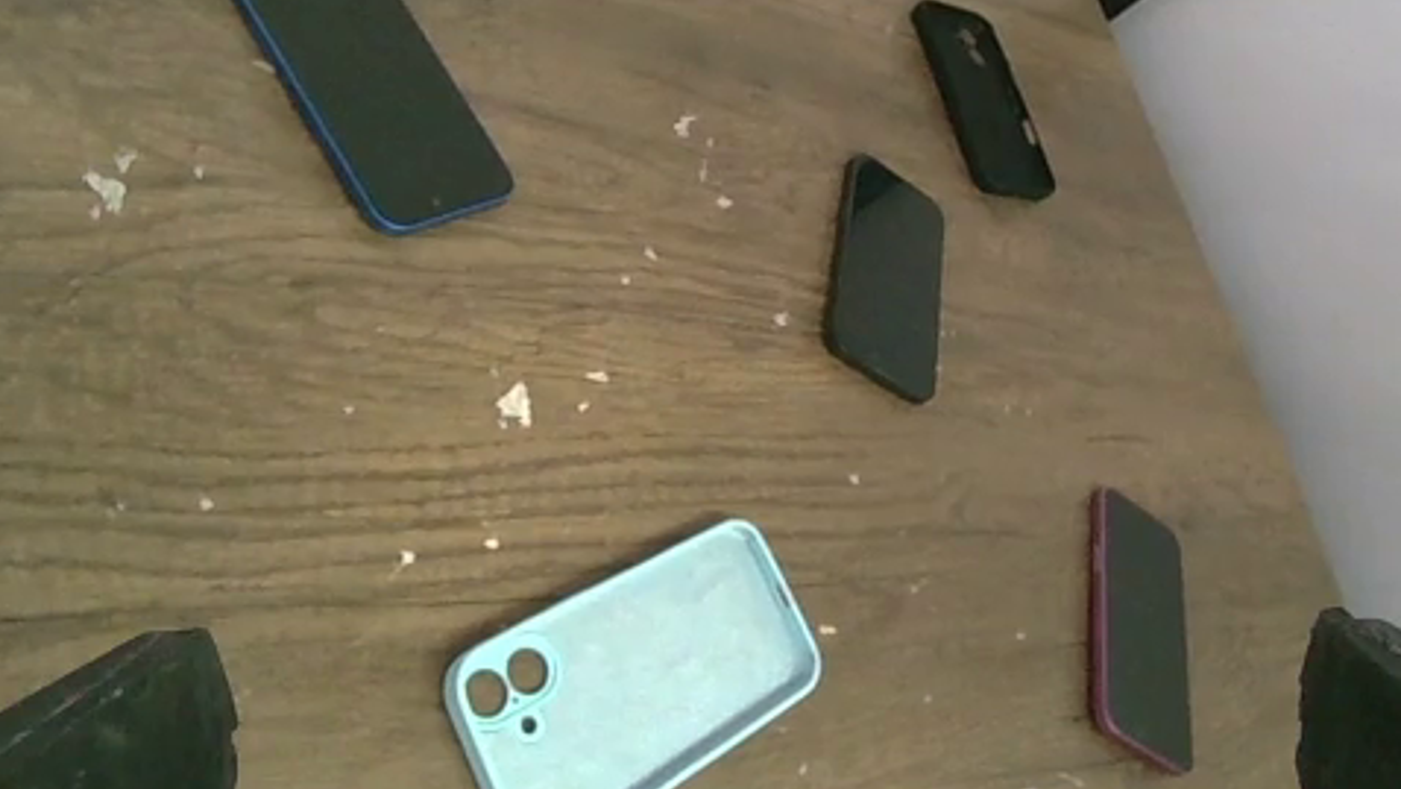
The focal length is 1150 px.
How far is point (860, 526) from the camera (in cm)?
53.7
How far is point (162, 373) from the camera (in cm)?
37.6
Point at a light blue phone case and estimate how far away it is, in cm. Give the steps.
Position in the image: (681, 652)
Opposite edges: (584, 591), (680, 782)
Span in pixels = √((680 - 584)² + (782 - 591)²) = 214 px
True span ≈ 7.7 cm
Depth = focal length · true span / span in pixels = 1150 · 7.7 / 214 = 41.4 cm
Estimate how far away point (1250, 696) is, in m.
0.664
